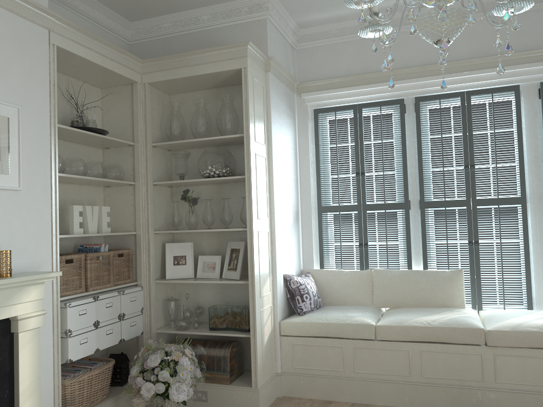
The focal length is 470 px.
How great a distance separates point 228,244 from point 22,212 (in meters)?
1.62

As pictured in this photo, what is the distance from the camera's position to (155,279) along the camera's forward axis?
12.9 ft

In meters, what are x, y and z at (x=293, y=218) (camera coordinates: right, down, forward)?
(0.21, 0.14, 4.42)

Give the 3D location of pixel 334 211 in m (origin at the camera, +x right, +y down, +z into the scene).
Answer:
(0.61, 0.07, 4.54)

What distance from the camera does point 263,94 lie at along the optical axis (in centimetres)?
391

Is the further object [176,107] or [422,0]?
[176,107]

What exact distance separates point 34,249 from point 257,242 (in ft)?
5.05

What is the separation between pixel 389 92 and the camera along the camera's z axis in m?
4.41

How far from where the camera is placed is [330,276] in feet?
14.6

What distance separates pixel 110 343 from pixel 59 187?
1211 millimetres

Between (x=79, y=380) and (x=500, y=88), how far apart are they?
13.2 ft

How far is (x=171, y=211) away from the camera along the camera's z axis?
4034 mm

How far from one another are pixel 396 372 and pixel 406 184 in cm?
166

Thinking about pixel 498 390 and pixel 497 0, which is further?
pixel 498 390

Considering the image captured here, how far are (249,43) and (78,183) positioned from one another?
5.59 ft

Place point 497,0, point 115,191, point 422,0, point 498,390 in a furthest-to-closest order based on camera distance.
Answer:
point 115,191, point 498,390, point 422,0, point 497,0

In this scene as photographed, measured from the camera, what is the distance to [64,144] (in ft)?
11.8

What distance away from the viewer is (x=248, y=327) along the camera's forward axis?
145 inches

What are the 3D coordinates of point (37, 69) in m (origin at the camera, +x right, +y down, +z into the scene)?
(-1.45, -0.83, 2.91)

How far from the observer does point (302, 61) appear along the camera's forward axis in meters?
4.72

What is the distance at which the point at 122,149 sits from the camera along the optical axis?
394 cm

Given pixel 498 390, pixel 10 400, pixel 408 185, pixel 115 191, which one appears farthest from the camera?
pixel 408 185
